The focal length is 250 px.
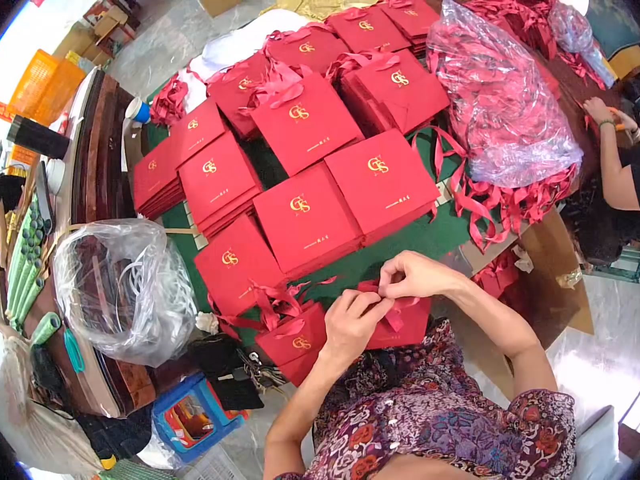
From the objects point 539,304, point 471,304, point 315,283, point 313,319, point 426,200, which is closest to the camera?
point 471,304

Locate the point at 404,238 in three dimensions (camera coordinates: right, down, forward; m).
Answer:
(0.157, -0.003, 0.444)

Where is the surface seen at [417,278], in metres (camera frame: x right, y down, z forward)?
(0.138, 0.055, 0.330)

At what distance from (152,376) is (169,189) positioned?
1.344 ft

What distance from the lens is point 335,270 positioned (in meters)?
0.462

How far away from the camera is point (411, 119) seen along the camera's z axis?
1.225 feet

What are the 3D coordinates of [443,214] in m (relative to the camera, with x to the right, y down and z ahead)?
(0.233, -0.048, 0.425)

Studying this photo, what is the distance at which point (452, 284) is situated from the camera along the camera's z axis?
31.0 cm

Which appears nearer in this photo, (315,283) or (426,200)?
(426,200)

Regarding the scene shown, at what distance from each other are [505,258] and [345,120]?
2.341ft

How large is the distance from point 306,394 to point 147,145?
2.605ft

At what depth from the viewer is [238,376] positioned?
44.1cm

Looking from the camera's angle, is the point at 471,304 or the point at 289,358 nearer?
the point at 471,304

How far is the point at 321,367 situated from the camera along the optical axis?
0.349 meters

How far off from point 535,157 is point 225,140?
578 mm

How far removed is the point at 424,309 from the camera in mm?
406

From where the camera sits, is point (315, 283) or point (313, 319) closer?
point (313, 319)

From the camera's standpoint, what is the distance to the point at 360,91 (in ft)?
1.241

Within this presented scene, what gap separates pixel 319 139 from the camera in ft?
1.276

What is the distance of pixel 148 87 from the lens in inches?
54.92

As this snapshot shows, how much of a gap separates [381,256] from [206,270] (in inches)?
12.87

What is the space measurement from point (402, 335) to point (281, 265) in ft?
0.831

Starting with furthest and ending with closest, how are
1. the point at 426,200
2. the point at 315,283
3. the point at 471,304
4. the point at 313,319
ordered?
the point at 315,283 → the point at 313,319 → the point at 426,200 → the point at 471,304
